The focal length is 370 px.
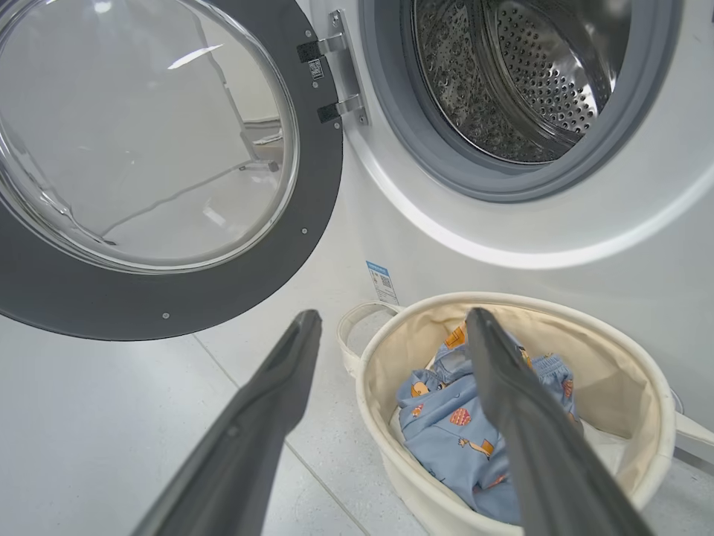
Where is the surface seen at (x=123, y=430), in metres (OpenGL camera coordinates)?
(-0.456, -0.319, -0.752)

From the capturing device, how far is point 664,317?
323mm

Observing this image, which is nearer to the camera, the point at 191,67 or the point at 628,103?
the point at 628,103

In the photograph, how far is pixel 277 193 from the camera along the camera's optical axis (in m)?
0.488

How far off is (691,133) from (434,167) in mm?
277

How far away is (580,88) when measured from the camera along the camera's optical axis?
61.2 cm

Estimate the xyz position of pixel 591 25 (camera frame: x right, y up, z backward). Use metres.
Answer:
(0.379, 0.394, -0.545)

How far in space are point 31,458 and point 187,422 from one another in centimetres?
33.8

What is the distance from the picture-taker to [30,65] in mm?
337

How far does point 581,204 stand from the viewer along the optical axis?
0.351 m

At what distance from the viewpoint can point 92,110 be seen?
374 millimetres

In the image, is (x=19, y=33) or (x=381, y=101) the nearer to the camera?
(x=19, y=33)

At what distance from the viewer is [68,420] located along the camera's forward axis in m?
0.831

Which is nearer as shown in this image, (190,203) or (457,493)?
(457,493)

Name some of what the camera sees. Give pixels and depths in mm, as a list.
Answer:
- washing machine door (129,172): 407 mm
- blue bear-print clothes (452,428): 318 mm
- white washing machine (702,186): 248 mm
- steel drum (515,74): 656 mm
- cream basket (627,372): 334 mm

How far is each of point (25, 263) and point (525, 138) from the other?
0.740m

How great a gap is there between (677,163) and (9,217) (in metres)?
0.581

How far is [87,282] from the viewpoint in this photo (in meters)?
0.405
